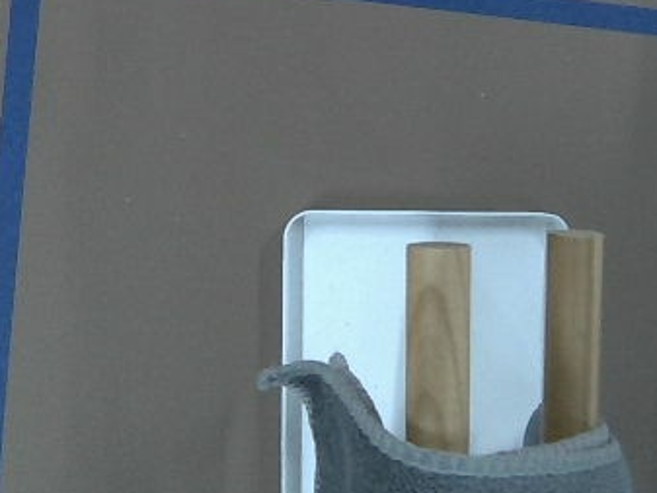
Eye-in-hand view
[INFO] camera range to the spot at (215,408): 340 mm.
[INFO] the spot at (160,8) distance to camera: 325 mm.
[INFO] the spot at (519,147) distance from lens: 336 mm.
[INFO] sensor-to-spot at (199,26) distance: 327 mm.
[INFO] the spot at (162,147) distance from lens: 330 mm.
